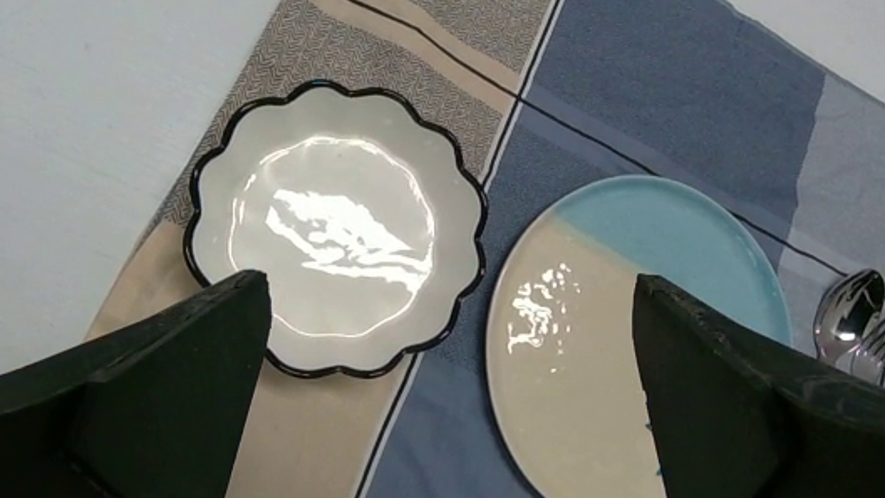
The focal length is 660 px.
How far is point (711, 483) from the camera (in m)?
0.102
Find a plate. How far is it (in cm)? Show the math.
Pixel: (564, 383)
Edges: (536, 490), (708, 198)
Size in pixels = √((708 − 536)² + (490 − 198)²) = 339 px
Actual size ≈ 20.6 cm
Distance from the camera = focal length × actual size ÷ size in pixels = 660 × 20.6 ÷ 339 = 40.1 cm
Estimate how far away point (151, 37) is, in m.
0.334
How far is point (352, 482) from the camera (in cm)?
32.7
